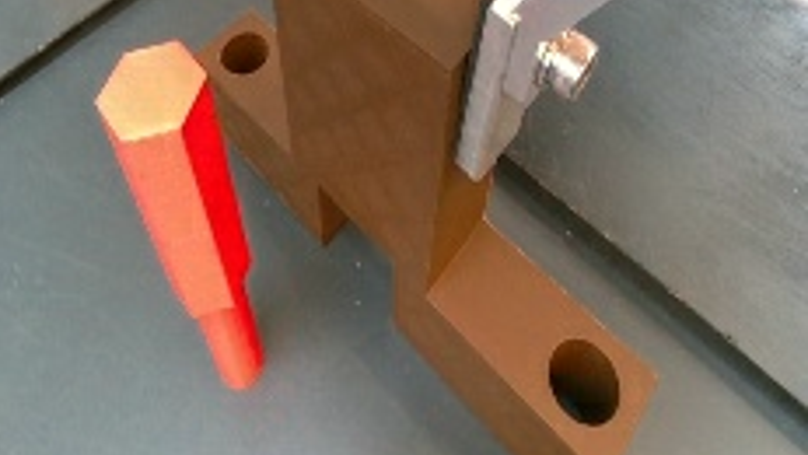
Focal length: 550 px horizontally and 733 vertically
[INFO] measured depth of the red peg at (155, 110): 0.11 m
[INFO] grip width for the red peg at (155, 110): 0.02 m
